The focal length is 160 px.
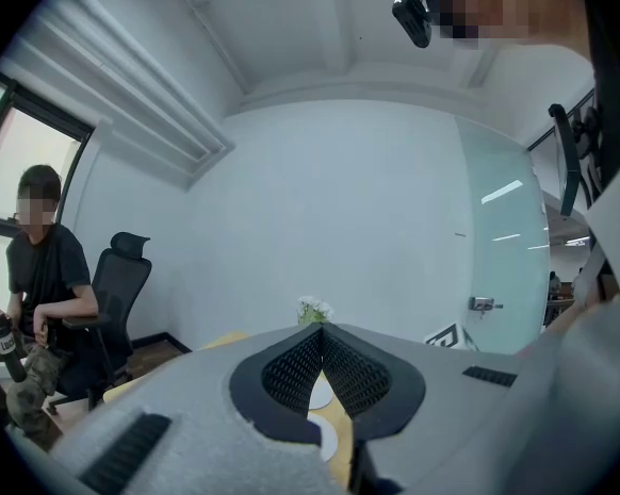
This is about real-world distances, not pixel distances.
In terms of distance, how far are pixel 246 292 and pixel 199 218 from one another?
81.5 centimetres

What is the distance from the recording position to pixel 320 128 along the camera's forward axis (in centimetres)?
108.7

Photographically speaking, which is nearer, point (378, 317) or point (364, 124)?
point (378, 317)

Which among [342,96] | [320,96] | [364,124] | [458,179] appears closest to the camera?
[458,179]

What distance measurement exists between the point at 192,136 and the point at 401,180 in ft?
5.923

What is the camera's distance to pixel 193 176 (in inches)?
55.64

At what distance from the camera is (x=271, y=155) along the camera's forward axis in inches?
46.03

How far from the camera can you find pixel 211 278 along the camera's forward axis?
1182 millimetres

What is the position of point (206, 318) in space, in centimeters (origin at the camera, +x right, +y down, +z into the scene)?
(-87.1, 59.4, 116.6)

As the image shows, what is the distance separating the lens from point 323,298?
0.941 m

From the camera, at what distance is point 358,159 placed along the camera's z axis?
979 mm

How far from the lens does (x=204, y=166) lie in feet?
4.552

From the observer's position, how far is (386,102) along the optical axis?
97.0 centimetres

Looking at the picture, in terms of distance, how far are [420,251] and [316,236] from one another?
0.632m

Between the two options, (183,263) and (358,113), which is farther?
(183,263)

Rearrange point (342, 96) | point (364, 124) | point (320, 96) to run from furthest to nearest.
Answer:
point (320, 96)
point (342, 96)
point (364, 124)

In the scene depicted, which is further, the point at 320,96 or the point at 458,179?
the point at 320,96

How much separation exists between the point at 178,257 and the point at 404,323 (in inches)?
75.35

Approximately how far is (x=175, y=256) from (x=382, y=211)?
1846 mm

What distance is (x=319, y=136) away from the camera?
1.079 meters

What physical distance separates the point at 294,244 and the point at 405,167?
35.24 inches

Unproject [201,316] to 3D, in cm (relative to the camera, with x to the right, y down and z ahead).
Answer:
(-92.3, 58.7, 118.0)

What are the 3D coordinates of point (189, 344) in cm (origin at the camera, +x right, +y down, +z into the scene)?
(-115.4, 91.4, 120.3)
